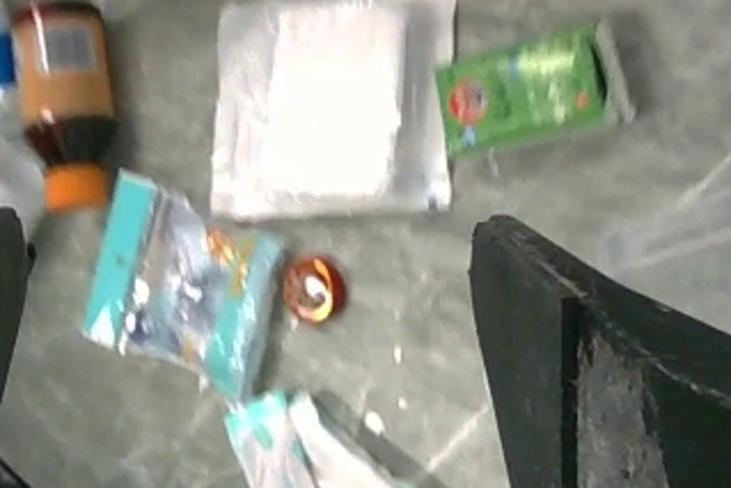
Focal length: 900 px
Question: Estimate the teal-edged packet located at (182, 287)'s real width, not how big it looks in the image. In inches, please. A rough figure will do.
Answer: 3 inches

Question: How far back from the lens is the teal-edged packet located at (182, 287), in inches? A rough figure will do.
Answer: 16 inches

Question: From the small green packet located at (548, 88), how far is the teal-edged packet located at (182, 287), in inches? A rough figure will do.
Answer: 7 inches

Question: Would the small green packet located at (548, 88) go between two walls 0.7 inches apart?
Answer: No

